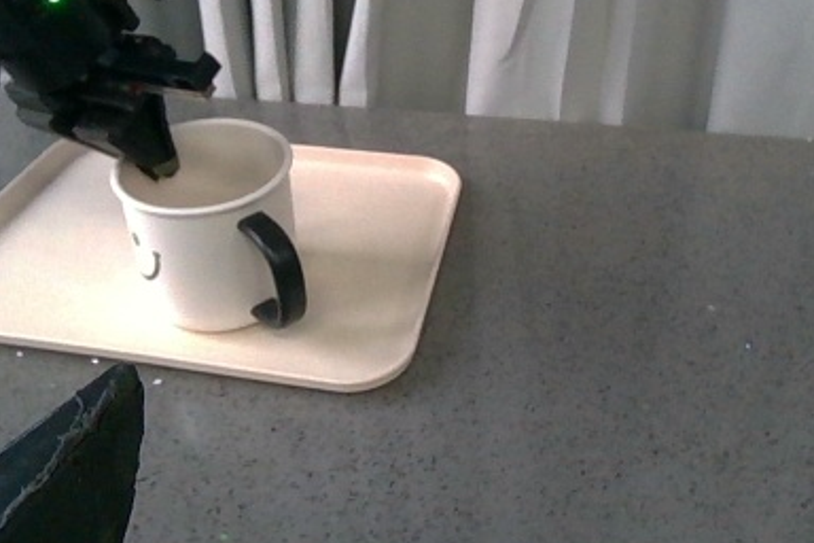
(1) If the handle had to be moved to sit on the centre marker, should it go right or left?
A) right
B) left
Solution: A) right
(2) To move the handle closer to the middle of the picture, which way would it have to go, left or right?
A) left
B) right
Solution: B) right
(3) Going by the picture, should the mug be shifted left or right to make it more off-centre?
A) right
B) left
Solution: B) left
(4) Which way should the camera pan to push the mug further from the centre of the view, left or right?
A) left
B) right
Solution: B) right
